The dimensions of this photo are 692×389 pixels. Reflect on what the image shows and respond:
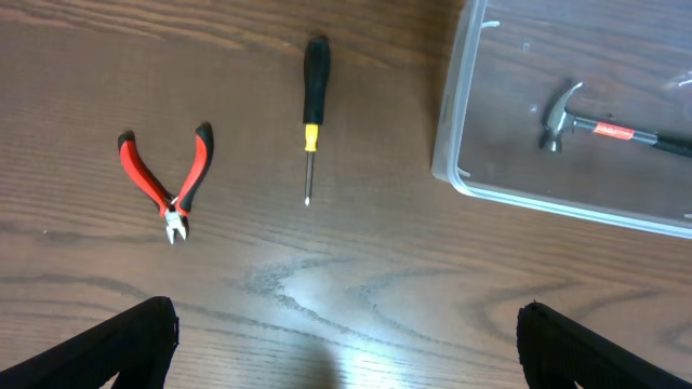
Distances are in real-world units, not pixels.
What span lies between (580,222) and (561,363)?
31.4 centimetres

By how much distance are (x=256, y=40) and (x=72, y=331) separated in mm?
326

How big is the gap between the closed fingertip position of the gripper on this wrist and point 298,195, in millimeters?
242

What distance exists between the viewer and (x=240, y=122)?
326 millimetres

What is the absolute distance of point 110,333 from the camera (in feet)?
0.235

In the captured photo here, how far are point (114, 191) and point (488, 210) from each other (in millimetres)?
353

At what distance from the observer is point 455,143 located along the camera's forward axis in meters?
0.240

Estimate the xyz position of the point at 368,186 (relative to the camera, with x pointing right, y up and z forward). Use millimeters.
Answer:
(18, 8, 331)

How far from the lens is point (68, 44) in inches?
12.64

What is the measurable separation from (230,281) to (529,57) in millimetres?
352

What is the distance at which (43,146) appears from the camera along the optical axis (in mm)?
324

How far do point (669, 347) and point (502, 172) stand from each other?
0.242 m

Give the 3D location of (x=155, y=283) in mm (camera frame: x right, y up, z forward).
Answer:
(-184, -84, 330)

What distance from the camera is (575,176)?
33.4 cm

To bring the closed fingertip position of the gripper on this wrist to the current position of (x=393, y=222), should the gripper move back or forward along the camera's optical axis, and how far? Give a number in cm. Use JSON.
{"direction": "forward", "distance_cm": 23.8}

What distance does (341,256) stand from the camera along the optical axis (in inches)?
13.11

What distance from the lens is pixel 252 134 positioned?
0.327m

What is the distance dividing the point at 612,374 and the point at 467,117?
0.295 m

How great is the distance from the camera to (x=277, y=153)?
1.077 feet

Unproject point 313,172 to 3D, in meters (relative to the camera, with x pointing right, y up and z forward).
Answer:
(-0.034, 0.021, 0.329)

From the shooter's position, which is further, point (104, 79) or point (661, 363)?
point (661, 363)

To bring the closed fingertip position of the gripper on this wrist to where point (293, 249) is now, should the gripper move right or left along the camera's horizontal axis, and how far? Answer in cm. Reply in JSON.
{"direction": "left", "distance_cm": 5.1}

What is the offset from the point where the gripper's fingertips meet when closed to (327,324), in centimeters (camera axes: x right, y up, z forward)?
(-2.0, -9.0, 24.0)
